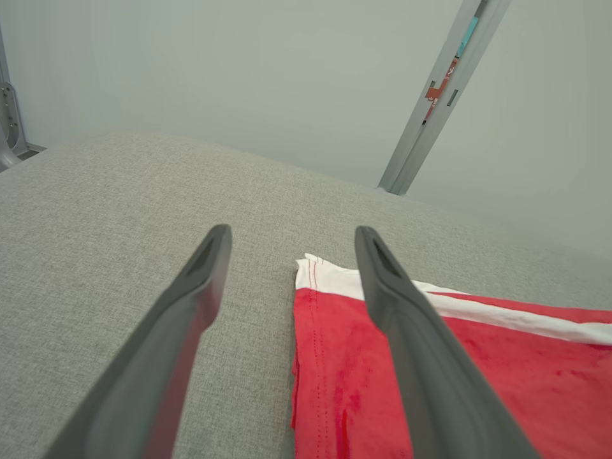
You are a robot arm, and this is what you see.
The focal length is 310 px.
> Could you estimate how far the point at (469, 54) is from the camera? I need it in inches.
24.1 inches
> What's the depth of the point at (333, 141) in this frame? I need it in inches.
28.8 inches
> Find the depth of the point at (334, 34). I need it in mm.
606 millimeters
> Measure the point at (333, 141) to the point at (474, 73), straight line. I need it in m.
0.313 meters
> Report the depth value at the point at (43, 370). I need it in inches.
6.4 inches
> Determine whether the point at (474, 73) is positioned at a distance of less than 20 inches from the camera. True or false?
false
